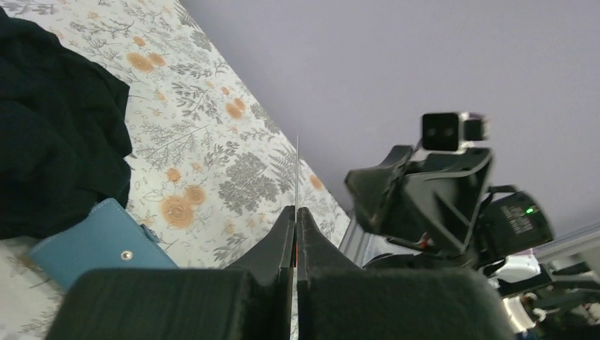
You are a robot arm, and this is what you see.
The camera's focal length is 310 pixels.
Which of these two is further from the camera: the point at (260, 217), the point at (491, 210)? The point at (260, 217).
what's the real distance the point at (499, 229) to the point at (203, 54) I get 0.608 metres.
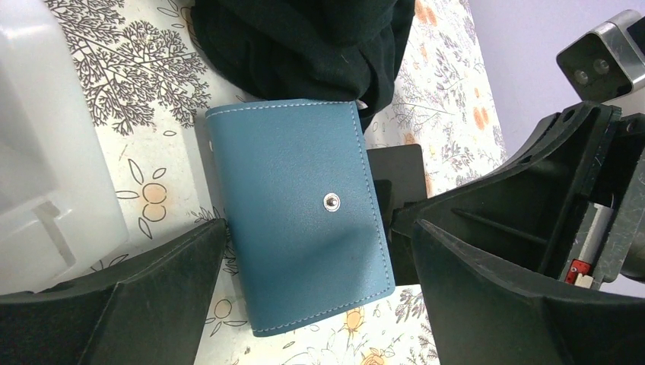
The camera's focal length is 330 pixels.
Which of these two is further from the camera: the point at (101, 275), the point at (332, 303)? The point at (332, 303).
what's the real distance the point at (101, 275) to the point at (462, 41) I get 0.566 metres.
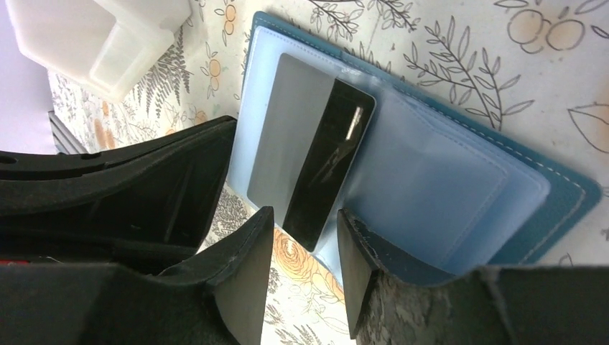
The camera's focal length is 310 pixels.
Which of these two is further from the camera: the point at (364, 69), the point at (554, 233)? The point at (364, 69).
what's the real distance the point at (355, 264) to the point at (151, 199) I get 0.120 metres.
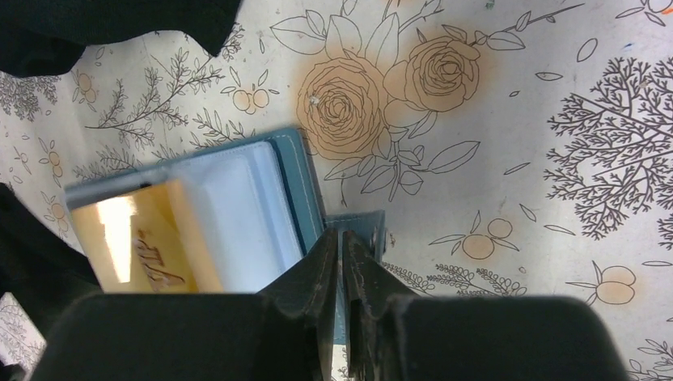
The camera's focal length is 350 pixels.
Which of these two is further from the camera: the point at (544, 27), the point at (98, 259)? The point at (98, 259).
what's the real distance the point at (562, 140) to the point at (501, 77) I get 0.029 metres.
